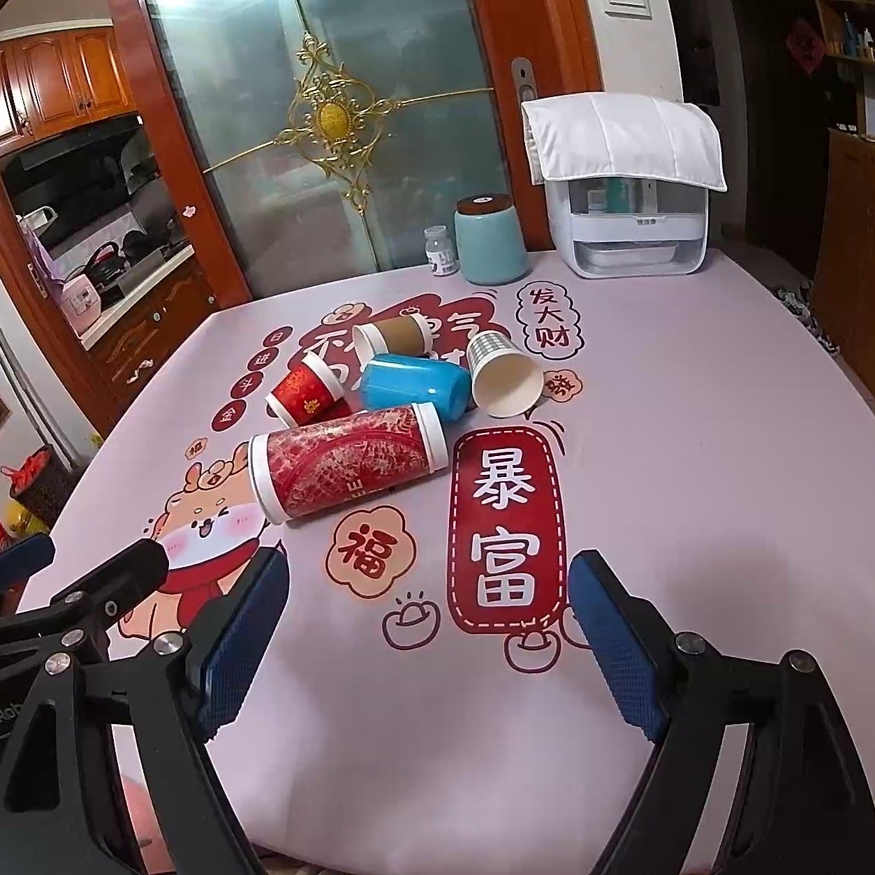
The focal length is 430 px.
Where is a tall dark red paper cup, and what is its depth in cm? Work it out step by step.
Position in the image: (318, 466)
Endpoints: (252, 483), (444, 440)
Size in the image = √((444 - 252)² + (483 - 440)²) = 197 px
True size ≈ 17.4 cm
Distance = focal length × true size / size in the image = 430 × 17.4 / 197 = 38.0 cm
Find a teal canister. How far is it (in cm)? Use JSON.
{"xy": [488, 230], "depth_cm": 60.6}
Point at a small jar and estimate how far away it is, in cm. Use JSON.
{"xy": [438, 242], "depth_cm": 70.1}
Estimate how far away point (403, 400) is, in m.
0.44
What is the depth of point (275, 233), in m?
0.82
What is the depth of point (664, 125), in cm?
42.5
